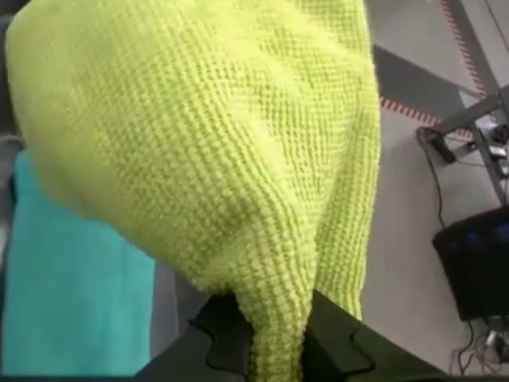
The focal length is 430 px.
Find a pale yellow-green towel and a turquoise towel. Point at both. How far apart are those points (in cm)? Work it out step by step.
Pale yellow-green towel: pixel (195, 84), depth ≈ 9.1 cm
Turquoise towel: pixel (79, 277), depth ≈ 23.6 cm
Difference across the image ≈ 9.6 cm
Depth difference = 23.6 − 9.1 = 14.5 cm
Total distance = √(difference across the image² + depth difference²) = √(9.6² + 14.5²) = 17.4 cm
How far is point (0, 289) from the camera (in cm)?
27.1
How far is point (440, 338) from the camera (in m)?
2.01
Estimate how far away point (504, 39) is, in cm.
367.7
